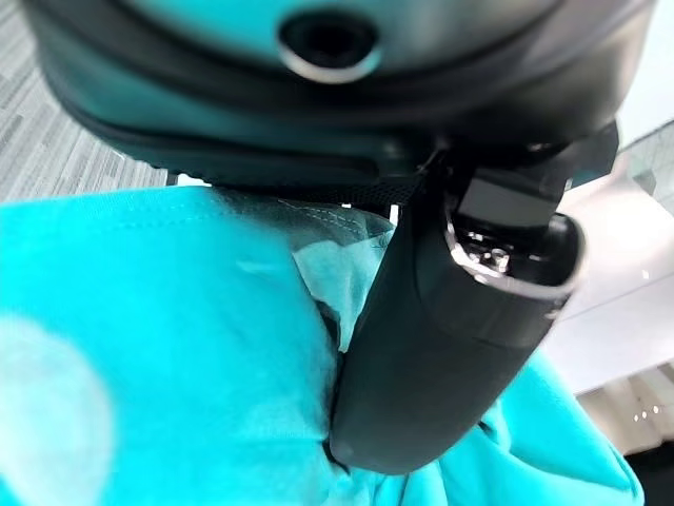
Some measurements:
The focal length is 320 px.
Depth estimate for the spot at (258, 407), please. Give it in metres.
Approximately 0.075 m.
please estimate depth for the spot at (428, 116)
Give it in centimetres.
That's 5.0 cm.
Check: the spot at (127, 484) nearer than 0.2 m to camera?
Yes
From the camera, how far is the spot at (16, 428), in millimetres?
70 mm, roughly.
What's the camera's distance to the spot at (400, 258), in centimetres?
Approximately 6.2 cm.
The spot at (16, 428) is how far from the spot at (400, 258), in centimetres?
Roughly 9.3 cm in a straight line.
